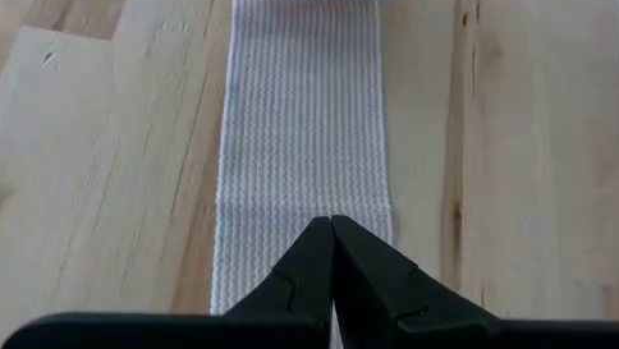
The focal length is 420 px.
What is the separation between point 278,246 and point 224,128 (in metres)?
0.059

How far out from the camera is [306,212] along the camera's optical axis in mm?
181

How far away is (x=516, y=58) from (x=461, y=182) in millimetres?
80

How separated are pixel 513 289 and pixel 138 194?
0.166m

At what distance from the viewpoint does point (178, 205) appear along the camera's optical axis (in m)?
0.175

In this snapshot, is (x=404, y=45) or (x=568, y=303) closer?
(x=568, y=303)

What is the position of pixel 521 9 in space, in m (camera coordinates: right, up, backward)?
(0.117, 0.092, -0.232)

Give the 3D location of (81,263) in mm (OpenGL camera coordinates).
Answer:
(-92, -36, -162)

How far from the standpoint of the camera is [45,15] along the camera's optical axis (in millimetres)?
194

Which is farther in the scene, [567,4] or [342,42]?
[567,4]

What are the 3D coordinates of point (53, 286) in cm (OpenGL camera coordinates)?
(-10.1, -4.4, -15.8)

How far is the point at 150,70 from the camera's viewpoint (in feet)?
0.630

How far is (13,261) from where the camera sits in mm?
159

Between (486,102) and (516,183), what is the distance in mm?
42

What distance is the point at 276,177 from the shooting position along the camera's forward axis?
18.4cm

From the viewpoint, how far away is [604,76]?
0.225 m

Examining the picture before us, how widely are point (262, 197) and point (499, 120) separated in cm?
12.3

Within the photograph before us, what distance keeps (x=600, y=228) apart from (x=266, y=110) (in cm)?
16.4

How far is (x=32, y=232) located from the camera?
6.42 inches

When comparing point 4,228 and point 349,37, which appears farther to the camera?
point 349,37

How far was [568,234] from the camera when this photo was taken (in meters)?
0.194

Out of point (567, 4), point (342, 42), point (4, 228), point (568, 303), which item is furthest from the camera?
point (567, 4)

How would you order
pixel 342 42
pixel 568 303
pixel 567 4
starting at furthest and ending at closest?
pixel 567 4, pixel 342 42, pixel 568 303
